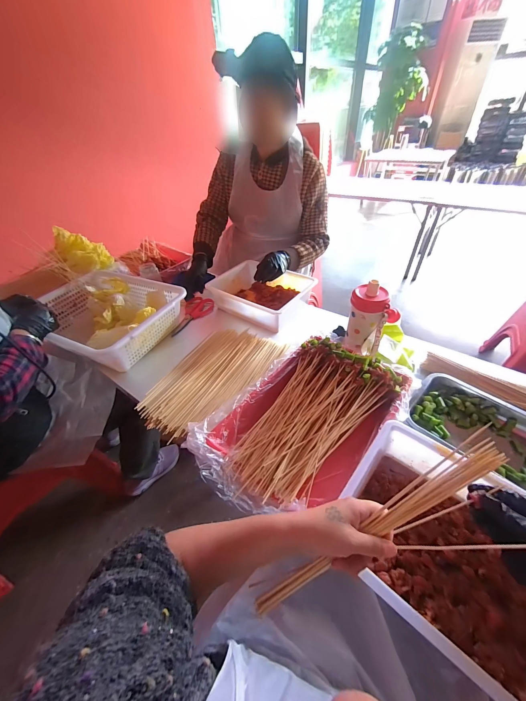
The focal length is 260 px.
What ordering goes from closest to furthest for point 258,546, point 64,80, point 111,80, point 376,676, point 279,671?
point 279,671 → point 258,546 → point 376,676 → point 64,80 → point 111,80

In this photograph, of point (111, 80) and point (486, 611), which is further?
point (111, 80)

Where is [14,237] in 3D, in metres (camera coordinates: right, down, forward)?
(-1.272, -0.577, 1.338)

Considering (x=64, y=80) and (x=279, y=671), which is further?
(x=64, y=80)

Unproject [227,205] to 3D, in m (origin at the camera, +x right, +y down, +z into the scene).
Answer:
(-0.143, -0.594, 1.069)

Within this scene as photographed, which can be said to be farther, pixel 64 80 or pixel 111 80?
pixel 111 80

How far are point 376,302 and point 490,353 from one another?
4.658 feet

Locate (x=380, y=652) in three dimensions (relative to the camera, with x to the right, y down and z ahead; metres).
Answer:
(0.165, 0.423, 0.366)

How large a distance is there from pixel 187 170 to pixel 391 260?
1825mm

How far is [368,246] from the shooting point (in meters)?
2.304

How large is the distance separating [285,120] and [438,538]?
3.817 ft

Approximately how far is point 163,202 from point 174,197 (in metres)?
0.097

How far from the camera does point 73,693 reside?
0.514ft

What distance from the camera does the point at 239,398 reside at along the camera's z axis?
55.1 centimetres

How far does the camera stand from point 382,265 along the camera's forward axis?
2.235 meters

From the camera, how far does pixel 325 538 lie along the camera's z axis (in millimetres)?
301

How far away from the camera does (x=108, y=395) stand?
76.9cm

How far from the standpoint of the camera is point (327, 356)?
0.577 m

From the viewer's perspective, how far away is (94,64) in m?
1.466

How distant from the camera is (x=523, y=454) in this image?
20.11 inches

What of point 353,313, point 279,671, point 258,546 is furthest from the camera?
point 353,313

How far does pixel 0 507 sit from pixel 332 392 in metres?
1.024

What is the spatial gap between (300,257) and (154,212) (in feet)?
5.727
